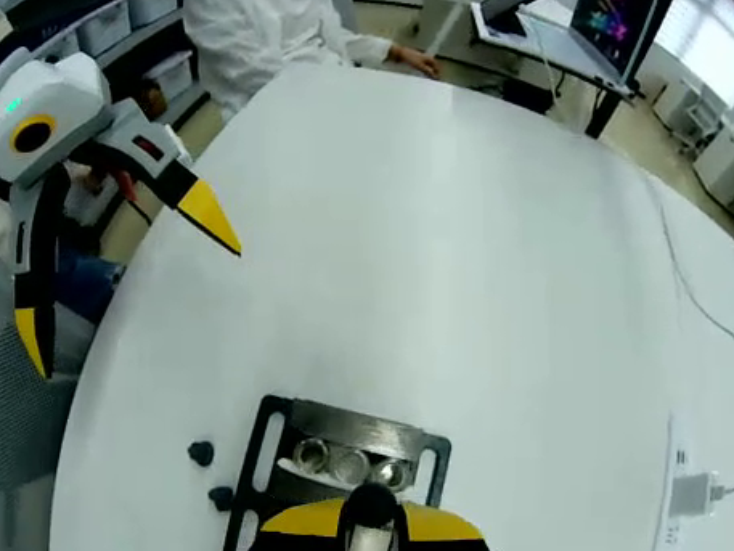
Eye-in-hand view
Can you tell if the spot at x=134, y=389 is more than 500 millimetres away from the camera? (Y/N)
N
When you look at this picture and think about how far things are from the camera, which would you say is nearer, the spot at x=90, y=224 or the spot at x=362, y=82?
the spot at x=362, y=82
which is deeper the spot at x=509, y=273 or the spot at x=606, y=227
the spot at x=606, y=227
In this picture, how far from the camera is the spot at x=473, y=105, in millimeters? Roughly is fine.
450 millimetres
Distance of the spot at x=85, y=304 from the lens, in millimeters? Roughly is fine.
294 millimetres
